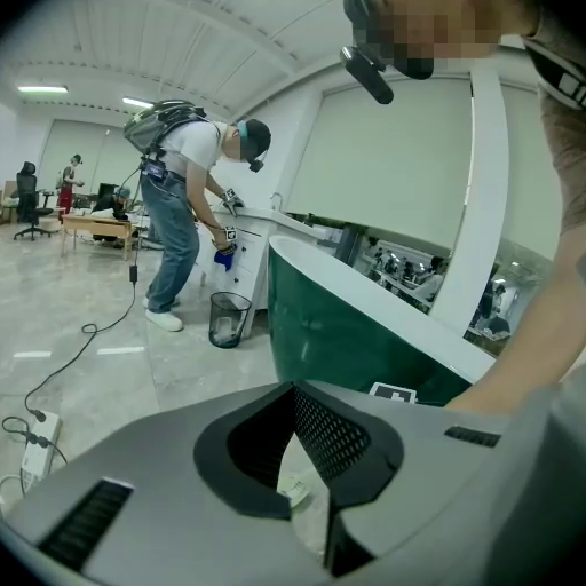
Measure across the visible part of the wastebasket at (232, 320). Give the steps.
Actual size ≈ 21.0 cm
Opposite edges: (209, 319), (246, 321)
Size in pixels = √((246 - 209)² + (321 - 319)²) = 37 px
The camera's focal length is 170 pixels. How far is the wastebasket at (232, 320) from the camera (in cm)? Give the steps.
Distance = focal length · actual size / size in pixels = 170 · 21.0 / 37 = 96.5 cm
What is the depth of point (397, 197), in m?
1.00
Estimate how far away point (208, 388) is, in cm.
65.3
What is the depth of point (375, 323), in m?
0.33
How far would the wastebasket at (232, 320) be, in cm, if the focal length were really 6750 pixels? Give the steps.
Distance = focal length · actual size / size in pixels = 6750 · 21.0 / 37 = 3831.1 cm
